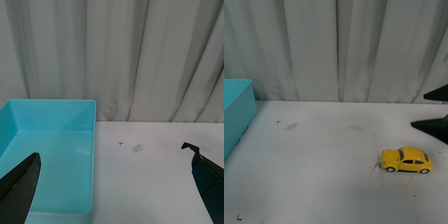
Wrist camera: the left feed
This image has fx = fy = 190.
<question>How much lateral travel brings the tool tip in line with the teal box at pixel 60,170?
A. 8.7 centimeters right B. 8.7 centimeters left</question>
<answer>B</answer>
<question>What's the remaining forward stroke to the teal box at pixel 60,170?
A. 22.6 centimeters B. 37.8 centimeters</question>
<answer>A</answer>
